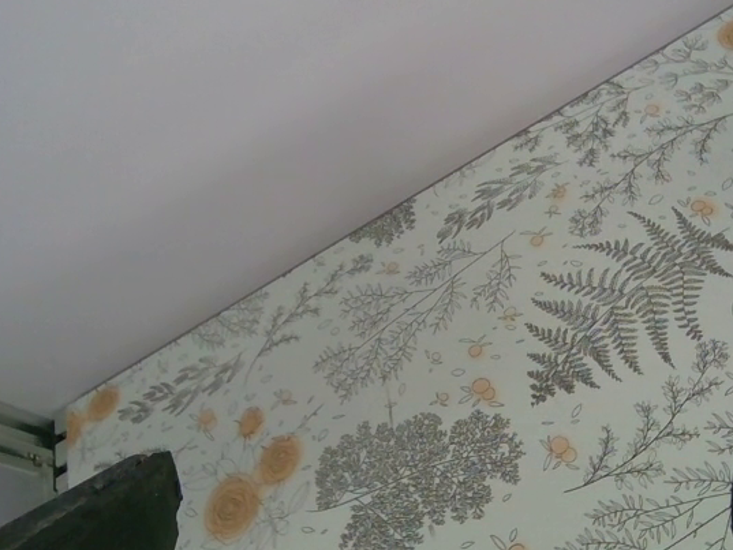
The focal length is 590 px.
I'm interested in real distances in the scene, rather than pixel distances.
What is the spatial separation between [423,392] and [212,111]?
21.9cm

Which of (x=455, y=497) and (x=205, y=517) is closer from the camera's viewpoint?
(x=455, y=497)

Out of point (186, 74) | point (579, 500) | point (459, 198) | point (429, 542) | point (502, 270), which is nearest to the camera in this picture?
point (579, 500)

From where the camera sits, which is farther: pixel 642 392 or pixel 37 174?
pixel 37 174

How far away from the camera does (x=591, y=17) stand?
409 mm

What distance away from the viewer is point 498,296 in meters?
0.38

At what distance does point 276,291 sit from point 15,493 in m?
0.25

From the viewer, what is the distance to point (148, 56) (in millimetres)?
343

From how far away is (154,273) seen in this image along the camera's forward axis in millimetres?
454

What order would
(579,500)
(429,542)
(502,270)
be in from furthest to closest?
(502,270) > (429,542) > (579,500)

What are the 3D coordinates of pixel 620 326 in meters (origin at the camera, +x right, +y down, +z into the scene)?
(0.152, 0.031, 0.338)

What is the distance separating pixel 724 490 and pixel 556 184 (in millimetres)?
224

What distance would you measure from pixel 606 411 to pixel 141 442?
1.069 feet

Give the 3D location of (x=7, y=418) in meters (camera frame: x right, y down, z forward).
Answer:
(-0.277, 0.112, 0.496)

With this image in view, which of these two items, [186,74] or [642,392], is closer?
[642,392]

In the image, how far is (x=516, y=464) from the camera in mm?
324

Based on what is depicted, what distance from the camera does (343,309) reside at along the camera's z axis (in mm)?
434

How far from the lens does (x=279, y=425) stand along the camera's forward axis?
1.331ft

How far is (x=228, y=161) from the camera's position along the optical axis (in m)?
0.41

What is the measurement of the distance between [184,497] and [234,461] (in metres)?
0.04

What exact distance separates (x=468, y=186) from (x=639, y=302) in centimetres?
15.9

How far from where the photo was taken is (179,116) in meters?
0.38

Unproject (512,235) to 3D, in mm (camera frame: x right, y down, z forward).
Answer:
(102, -28, 404)
